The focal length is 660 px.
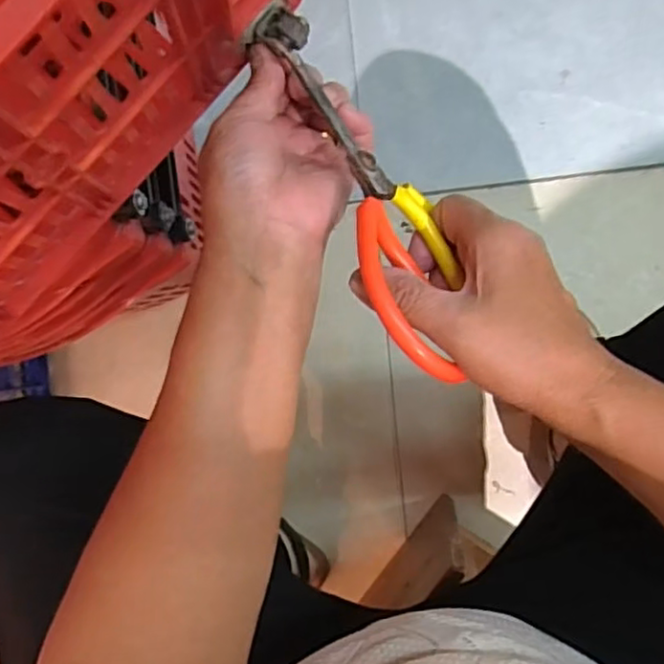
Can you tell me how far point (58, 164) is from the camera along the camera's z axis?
0.286 m

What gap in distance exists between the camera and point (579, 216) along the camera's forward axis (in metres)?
0.793

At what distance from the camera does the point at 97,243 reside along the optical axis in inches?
15.46

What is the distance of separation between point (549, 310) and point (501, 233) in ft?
0.143

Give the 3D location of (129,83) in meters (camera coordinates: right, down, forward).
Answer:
(-0.088, -0.108, 0.291)

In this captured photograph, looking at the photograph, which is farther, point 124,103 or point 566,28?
point 566,28

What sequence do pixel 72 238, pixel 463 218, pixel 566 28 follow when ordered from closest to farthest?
pixel 463 218 → pixel 72 238 → pixel 566 28

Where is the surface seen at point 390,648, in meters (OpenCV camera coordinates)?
(0.032, 0.175, 0.361)

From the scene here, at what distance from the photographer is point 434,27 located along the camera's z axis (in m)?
0.828

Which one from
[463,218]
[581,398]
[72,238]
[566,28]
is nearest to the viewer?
[581,398]

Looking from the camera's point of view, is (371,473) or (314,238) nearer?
(314,238)

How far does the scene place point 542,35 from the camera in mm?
800

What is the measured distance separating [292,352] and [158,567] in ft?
0.381

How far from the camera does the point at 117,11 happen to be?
0.242 meters

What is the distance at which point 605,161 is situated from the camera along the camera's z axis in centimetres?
79.3

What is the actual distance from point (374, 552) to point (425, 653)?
18.25 inches

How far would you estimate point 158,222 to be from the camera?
43.4 centimetres

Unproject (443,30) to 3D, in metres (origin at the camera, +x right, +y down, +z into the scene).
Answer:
(0.137, -0.371, 0.827)

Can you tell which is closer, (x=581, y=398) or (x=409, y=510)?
(x=581, y=398)

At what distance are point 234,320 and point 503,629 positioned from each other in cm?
23.0

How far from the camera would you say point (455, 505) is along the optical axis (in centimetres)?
79.6

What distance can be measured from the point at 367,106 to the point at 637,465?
63.2 centimetres

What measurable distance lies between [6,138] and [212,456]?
0.155m
